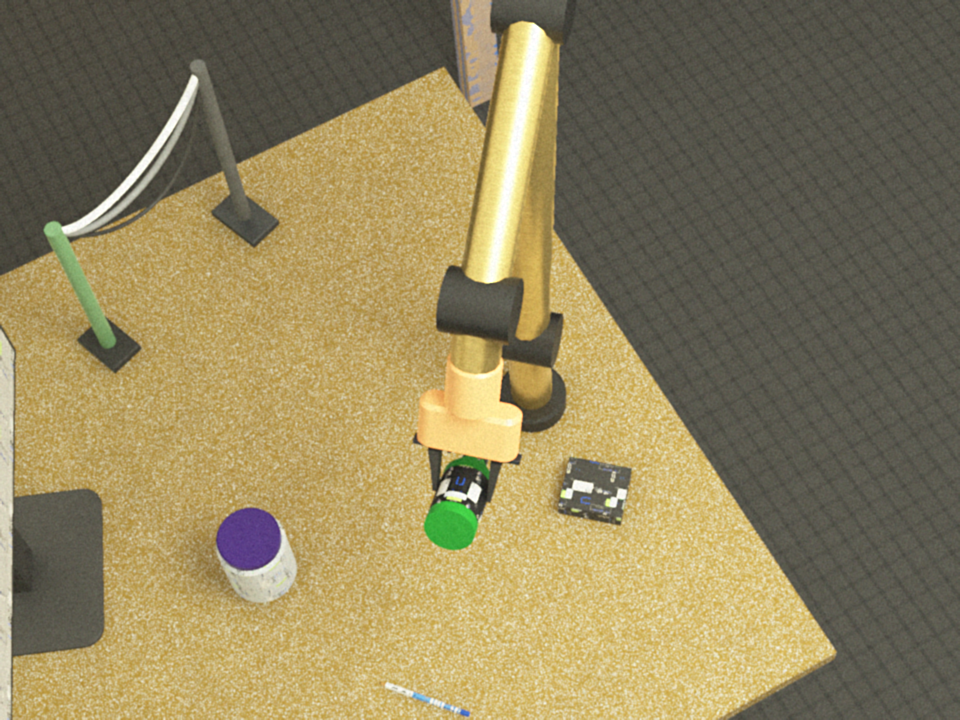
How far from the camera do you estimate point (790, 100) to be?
12.270ft

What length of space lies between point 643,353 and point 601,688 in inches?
50.46

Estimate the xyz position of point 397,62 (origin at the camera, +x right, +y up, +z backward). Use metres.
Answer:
(-0.171, 0.617, -3.838)

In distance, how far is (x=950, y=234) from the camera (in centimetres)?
357.4

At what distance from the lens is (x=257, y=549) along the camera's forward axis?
7.452 feet

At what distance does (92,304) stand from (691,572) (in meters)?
0.85

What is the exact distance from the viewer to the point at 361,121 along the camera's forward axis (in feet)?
8.88

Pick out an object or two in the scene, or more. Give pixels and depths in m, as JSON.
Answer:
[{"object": "pencil", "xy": [426, 699], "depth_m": 2.288}, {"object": "bottle", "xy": [458, 503], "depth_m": 1.992}]

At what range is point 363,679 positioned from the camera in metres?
2.31

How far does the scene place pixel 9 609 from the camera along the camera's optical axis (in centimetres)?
222.2

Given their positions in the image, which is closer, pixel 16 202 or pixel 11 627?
pixel 11 627

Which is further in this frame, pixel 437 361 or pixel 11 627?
pixel 437 361

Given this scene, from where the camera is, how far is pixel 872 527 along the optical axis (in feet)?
10.84

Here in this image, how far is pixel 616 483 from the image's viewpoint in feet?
7.83

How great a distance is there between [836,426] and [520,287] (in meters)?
1.65

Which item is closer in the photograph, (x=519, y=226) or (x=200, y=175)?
(x=519, y=226)

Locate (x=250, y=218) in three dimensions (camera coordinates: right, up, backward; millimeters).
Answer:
(-325, 200, -2621)

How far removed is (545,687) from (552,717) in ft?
0.13
